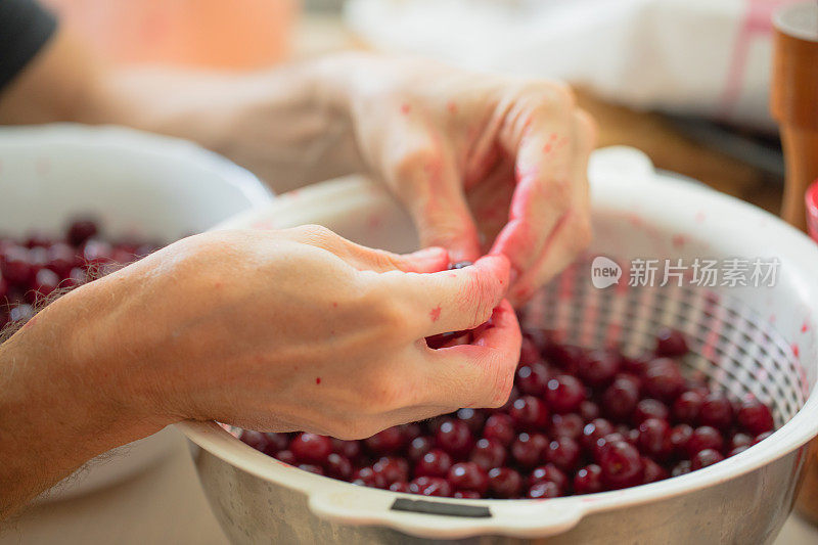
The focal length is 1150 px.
- From the colander handle at <446, 514>, how far is the pile of cherries at <551, 432>? A rough figure will do. Tell me briefly.
- Estimated: 166 mm.
- Report the longest visible dimension of the colander handle at <446, 514>. A rough figure will do. Tell me briefly.
- close to 93 mm
- Give an estimate of the overall length of the black label on colander at <441, 508>. A rough figure will do. Tell me briefly.
- Maybe 34 mm.
